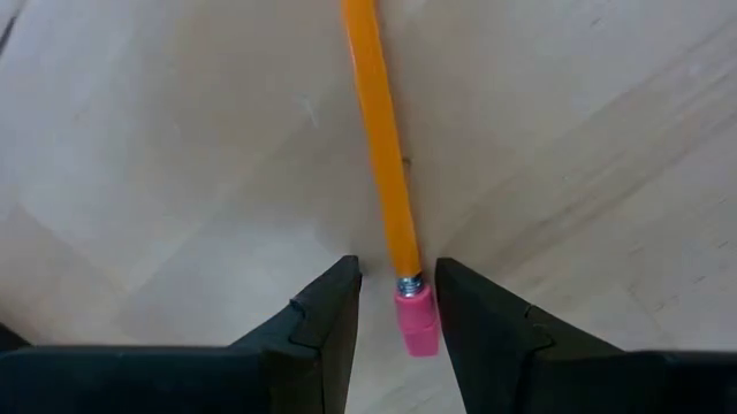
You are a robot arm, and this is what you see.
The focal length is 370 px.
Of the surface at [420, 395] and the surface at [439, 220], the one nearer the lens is the surface at [439, 220].
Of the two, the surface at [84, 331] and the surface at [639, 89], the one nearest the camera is the surface at [639, 89].
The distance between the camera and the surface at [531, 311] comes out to 7.2 cm.
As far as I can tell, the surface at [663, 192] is 8.4 cm from the camera.
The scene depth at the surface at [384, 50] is 8.0 cm.
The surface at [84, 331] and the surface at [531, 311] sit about 13.5 cm from each other.
